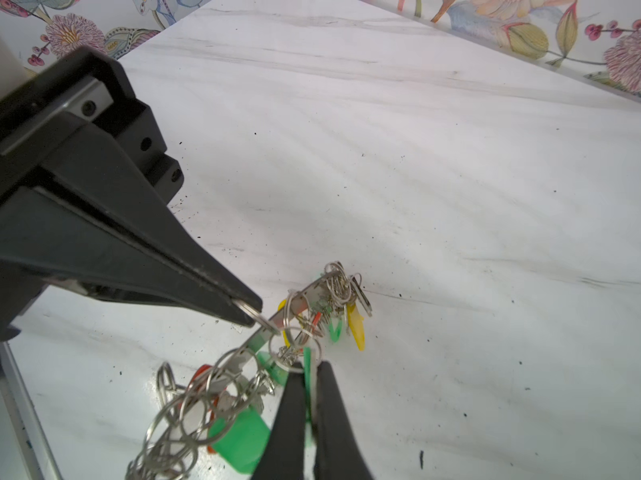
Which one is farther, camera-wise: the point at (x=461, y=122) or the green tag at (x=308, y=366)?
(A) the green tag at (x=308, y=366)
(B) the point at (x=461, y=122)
B
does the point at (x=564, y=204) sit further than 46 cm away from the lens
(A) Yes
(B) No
B
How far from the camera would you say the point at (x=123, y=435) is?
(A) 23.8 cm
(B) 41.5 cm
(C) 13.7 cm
A
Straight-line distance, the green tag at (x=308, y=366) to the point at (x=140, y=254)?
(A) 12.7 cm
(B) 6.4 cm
B
